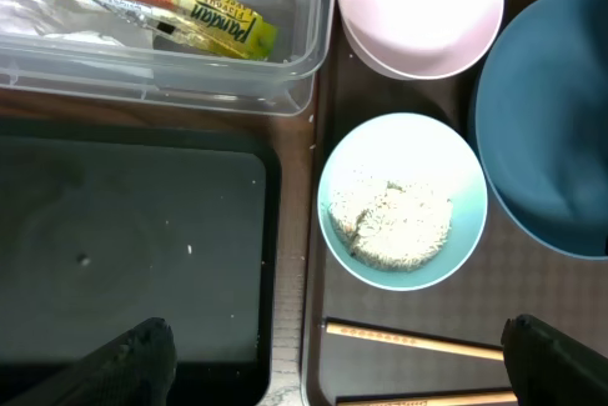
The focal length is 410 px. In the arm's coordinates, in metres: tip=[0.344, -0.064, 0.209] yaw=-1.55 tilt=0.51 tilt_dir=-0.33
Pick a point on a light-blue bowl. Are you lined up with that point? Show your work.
Light-blue bowl: at (403, 145)
Going straight down, the gripper lands at: (281, 242)
Offset right in the image ≈ 0.089 m
Offset up in the image ≈ 0.074 m
Image right, in the arm's axes = (cos(yaw), sin(yaw)) = (cos(-1.55), sin(-1.55)) = (0.021, -1.000)
Image up, in the arm's axes = (-sin(yaw), cos(yaw)) = (1.000, 0.021)
Move = offset right * image right + offset up * image up = 0.089 * (0.021, -1.000) + 0.074 * (1.000, 0.021) = (0.076, -0.087) m
Target = tip + move = (0.344, -0.064) + (0.076, -0.087) = (0.420, -0.151) m
Length of the move = sqrt(0.076^2 + (-0.087)^2) = 0.116 m
Lined up (within 0.02 m)? 0.116 >= 0.02, so no
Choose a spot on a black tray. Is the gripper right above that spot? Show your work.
Black tray: at (68, 200)
Going straight down, the gripper lands at: (281, 242)
Offset right in the image ≈ -0.149 m
Offset up in the image ≈ 0.030 m
Image right, in the arm's axes = (cos(yaw), sin(yaw)) = (cos(-1.55), sin(-1.55)) = (0.021, -1.000)
Image up, in the arm's axes = (-sin(yaw), cos(yaw)) = (1.000, 0.021)
Move = offset right * image right + offset up * image up = -0.149 * (0.021, -1.000) + 0.030 * (1.000, 0.021) = (0.027, 0.150) m
Target = tip + move = (0.344, -0.064) + (0.027, 0.150) = (0.371, 0.086) m
Length of the move = sqrt(0.027^2 + 0.150^2) = 0.152 m
Lined up (within 0.02 m)? 0.152 >= 0.02, so no
